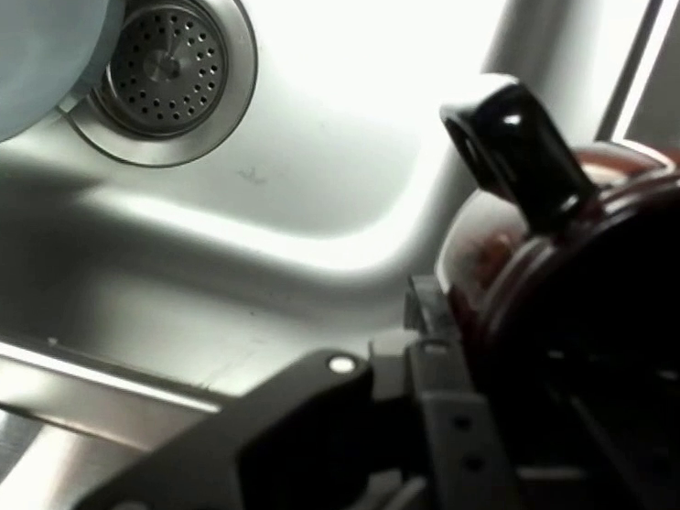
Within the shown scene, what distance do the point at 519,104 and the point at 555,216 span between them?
0.077ft

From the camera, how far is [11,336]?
251 millimetres

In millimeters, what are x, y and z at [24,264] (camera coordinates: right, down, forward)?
(-185, 5, 388)

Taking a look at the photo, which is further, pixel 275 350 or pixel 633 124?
pixel 275 350

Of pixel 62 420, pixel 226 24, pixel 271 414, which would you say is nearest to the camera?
pixel 271 414

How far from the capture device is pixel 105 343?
0.361 metres

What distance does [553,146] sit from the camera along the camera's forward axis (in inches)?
5.31

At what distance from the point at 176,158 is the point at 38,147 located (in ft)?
0.269

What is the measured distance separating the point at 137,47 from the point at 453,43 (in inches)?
6.96

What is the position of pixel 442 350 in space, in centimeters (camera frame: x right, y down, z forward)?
(2.0, 1.8, 12.9)

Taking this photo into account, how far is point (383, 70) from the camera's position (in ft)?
1.227

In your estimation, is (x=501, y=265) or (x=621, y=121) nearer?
(x=501, y=265)

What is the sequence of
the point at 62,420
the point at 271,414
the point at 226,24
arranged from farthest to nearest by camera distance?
the point at 226,24 > the point at 62,420 > the point at 271,414

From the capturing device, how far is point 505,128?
135 mm

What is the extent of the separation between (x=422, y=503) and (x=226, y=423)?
0.033 m

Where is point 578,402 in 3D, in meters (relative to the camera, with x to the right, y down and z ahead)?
(0.039, 0.024, 0.111)

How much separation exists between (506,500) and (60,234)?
365mm

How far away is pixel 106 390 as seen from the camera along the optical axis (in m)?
0.245

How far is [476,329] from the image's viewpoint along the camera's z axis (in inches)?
5.53

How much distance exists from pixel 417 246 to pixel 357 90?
9.5 cm

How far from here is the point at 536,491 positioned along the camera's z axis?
96 millimetres

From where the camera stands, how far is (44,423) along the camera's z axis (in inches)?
9.94

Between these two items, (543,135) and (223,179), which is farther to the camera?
(223,179)
